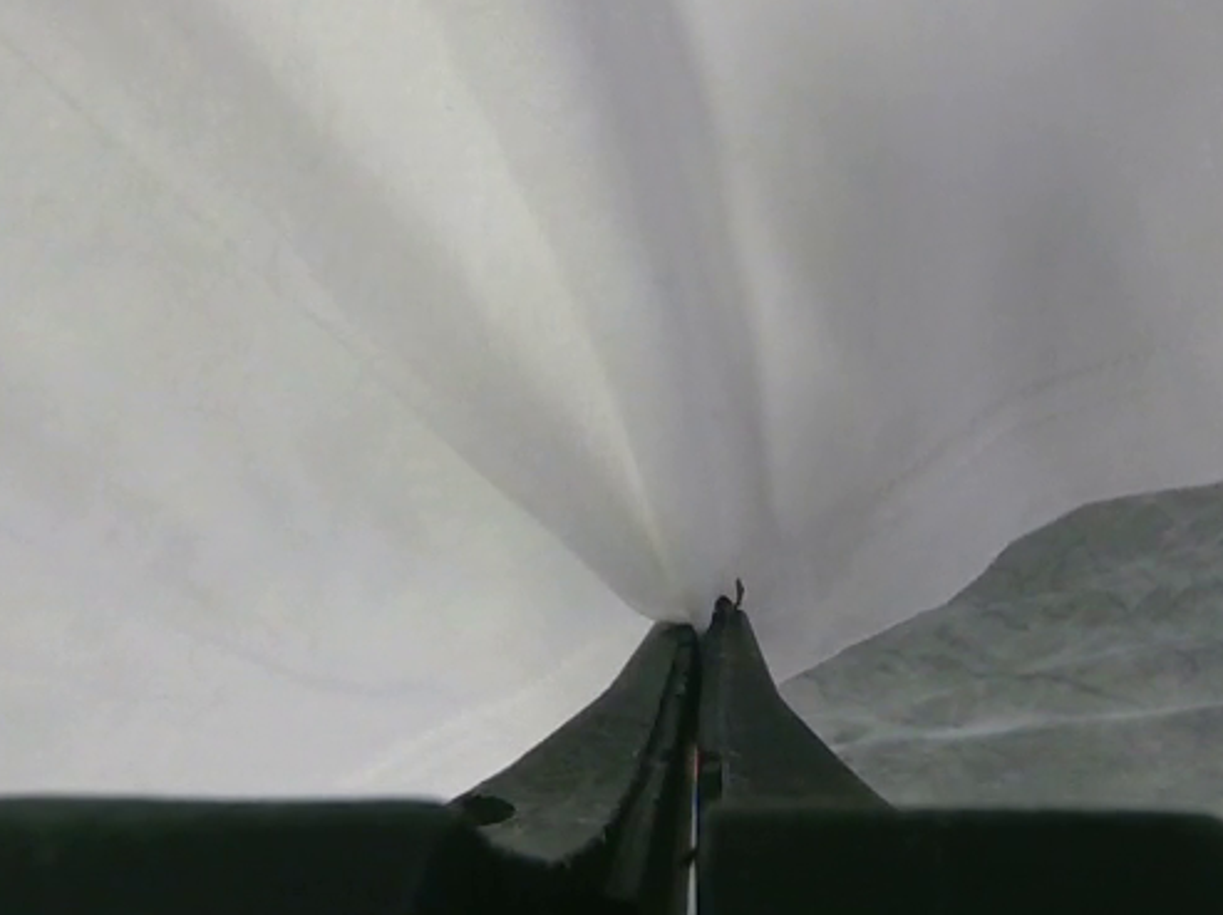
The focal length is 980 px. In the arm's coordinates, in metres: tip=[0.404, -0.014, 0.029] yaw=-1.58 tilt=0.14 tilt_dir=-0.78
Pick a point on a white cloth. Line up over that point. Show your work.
White cloth: pixel (447, 293)
Spot straight below the gripper: (700, 589)
Error right in the picture: about -0.029 m
Error up in the picture: about 0.053 m
Picture right, in the arm's axes = (cos(yaw), sin(yaw)) = (cos(-1.58), sin(-1.58)) = (-0.009, -1.000)
Picture up, in the arm's axes = (-sin(yaw), cos(yaw)) = (1.000, -0.009)
Move = error right * picture right + error up * picture up = -0.029 * (-0.009, -1.000) + 0.053 * (1.000, -0.009) = (0.053, 0.029) m
New position = tip + move = (0.404, -0.014) + (0.053, 0.029) = (0.457, 0.015) m
Distance to move = sqrt(0.053^2 + 0.029^2) = 0.060 m
Already lined up (within 0.02 m)? 0.060 >= 0.02, so no
